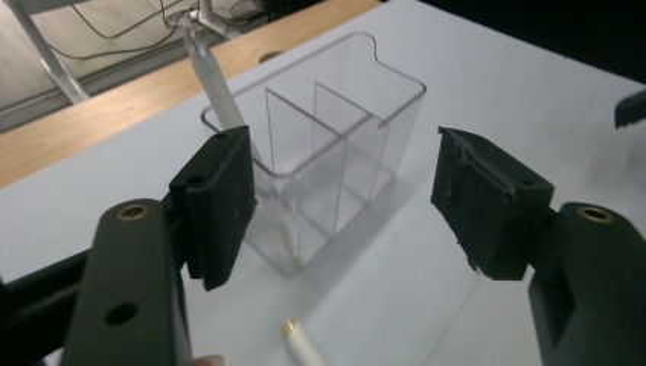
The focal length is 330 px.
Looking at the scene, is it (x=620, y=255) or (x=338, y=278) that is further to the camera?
(x=338, y=278)

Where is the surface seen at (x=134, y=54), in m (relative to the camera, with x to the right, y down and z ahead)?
(-0.874, -0.599, 1.525)

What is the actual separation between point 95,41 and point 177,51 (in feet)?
1.318

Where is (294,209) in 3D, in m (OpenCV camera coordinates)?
(-0.014, 0.013, 0.159)

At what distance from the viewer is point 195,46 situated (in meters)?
0.141

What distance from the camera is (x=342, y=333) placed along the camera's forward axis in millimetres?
194

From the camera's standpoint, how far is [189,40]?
14.1cm

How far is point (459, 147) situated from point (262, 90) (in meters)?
0.119

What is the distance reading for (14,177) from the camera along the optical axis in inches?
10.98

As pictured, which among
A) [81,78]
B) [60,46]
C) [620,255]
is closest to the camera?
[620,255]

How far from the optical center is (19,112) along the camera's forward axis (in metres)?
1.220

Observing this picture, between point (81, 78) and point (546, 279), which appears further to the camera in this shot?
point (81, 78)

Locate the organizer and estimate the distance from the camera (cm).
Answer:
[335,153], 15.7 cm

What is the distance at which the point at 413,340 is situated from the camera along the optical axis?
0.193m

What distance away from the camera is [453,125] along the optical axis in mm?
322

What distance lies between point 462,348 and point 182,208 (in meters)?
0.185

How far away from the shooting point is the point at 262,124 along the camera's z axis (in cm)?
19.6

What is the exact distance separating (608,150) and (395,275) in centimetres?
25.7
